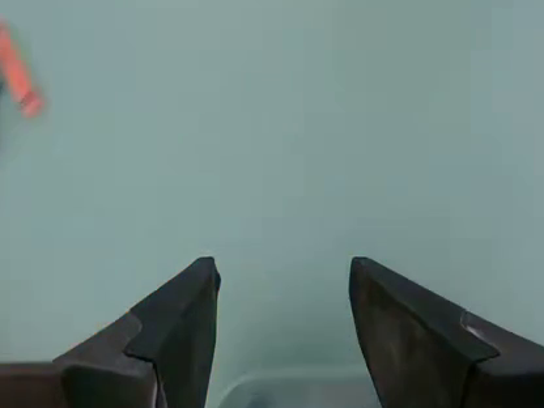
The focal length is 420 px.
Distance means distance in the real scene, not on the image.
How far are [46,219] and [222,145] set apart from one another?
12.6 centimetres

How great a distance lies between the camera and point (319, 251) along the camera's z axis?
0.270m

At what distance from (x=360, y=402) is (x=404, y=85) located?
0.679 ft

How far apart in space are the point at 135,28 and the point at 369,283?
0.922 feet

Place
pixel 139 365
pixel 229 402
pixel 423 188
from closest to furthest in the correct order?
pixel 139 365 → pixel 229 402 → pixel 423 188

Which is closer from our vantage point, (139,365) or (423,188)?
(139,365)

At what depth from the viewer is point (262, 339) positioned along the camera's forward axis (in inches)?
10.07

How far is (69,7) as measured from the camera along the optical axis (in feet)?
0.996

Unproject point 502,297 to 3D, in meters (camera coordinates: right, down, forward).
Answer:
(0.139, 0.057, 0.264)

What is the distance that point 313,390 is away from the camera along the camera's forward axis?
24.9cm

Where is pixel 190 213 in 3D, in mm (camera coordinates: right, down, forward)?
(-53, 6, 272)

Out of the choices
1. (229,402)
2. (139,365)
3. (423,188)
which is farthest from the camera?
(423,188)

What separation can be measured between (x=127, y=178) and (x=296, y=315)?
0.461 ft

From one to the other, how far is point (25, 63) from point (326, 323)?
0.274 meters

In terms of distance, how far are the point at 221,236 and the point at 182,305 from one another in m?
0.194

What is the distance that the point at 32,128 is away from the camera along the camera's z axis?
11.04 inches

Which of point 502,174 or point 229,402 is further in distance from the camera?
point 502,174

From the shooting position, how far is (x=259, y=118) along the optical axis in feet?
0.949

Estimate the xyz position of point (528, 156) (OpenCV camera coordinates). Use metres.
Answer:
(0.168, -0.031, 0.288)

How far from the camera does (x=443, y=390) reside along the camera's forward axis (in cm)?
6.7

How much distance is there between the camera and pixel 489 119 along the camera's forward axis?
0.294 metres

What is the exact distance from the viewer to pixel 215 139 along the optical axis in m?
0.285

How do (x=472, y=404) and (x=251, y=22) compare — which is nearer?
(x=472, y=404)
